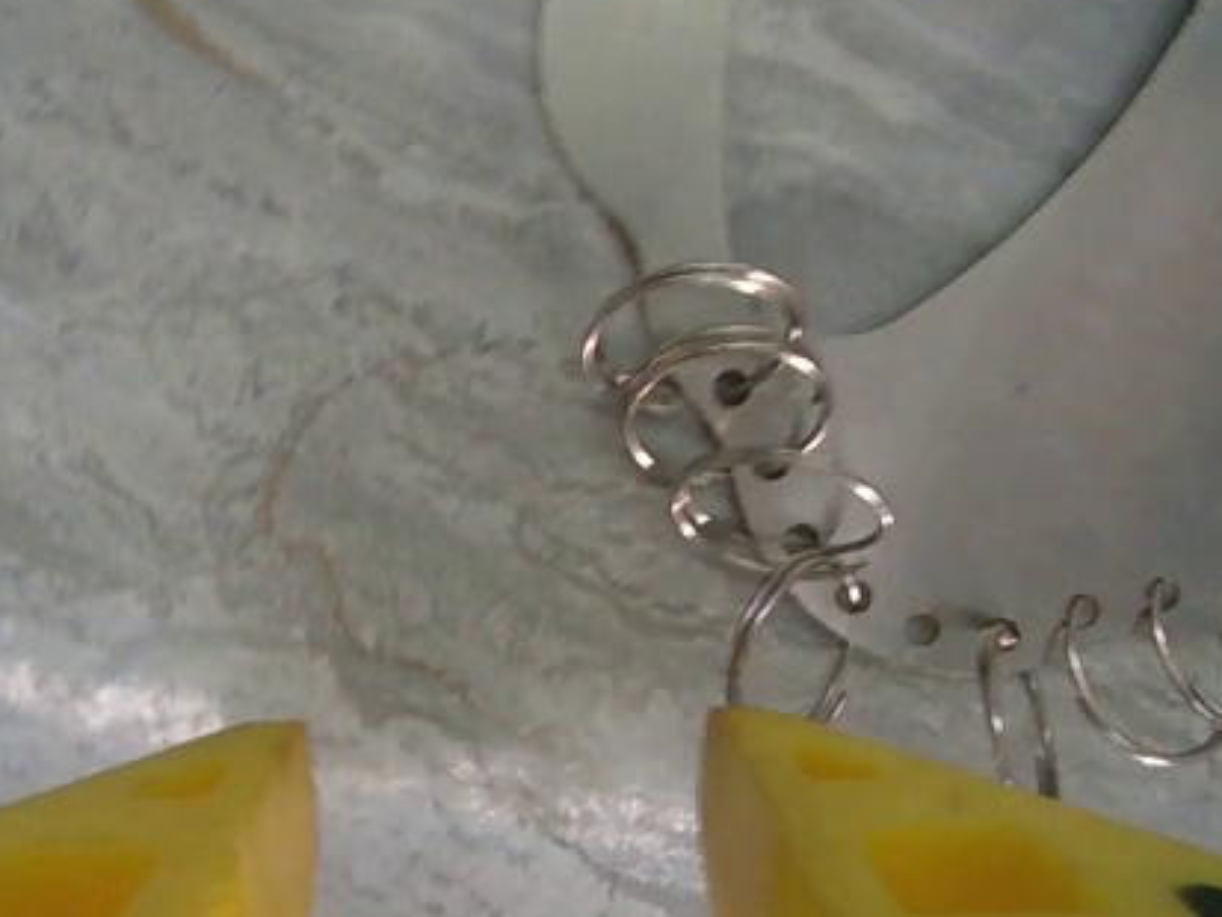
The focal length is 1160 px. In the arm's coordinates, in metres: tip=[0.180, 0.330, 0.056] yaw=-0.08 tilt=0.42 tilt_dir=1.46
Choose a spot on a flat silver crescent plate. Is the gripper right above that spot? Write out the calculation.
Flat silver crescent plate: pixel (1161, 365)
Going straight down, the gripper lands at: (502, 634)
Offset right in the image ≈ 0.079 m
Offset up in the image ≈ 0.029 m
Image right, in the arm's axes = (cos(yaw), sin(yaw)) = (cos(-0.08), sin(-0.08)) = (0.997, -0.080)
Image up, in the arm's axes = (-sin(yaw), cos(yaw)) = (0.080, 0.997)
Move = offset right * image right + offset up * image up = 0.079 * (0.997, -0.080) + 0.029 * (0.080, 0.997) = (0.081, 0.023) m
New position = tip + move = (0.180, 0.330) + (0.081, 0.023) = (0.261, 0.353) m
Distance to move = sqrt(0.081^2 + 0.023^2) = 0.084 m
Lined up (within 0.02 m)? 0.084 >= 0.02, so no
